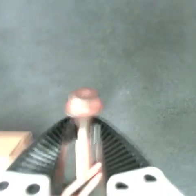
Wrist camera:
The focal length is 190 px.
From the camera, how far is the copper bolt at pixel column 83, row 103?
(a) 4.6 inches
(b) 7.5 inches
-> a
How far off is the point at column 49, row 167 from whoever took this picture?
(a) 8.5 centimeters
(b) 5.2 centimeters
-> a
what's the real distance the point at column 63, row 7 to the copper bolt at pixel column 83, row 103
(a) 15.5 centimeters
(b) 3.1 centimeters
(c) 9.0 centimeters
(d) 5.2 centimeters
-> c
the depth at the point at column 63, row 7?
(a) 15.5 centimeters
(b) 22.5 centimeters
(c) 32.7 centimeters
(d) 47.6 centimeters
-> a
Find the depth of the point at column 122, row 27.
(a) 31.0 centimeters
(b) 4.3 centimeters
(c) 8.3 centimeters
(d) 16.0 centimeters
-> d
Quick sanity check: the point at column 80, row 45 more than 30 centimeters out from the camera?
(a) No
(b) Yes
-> a
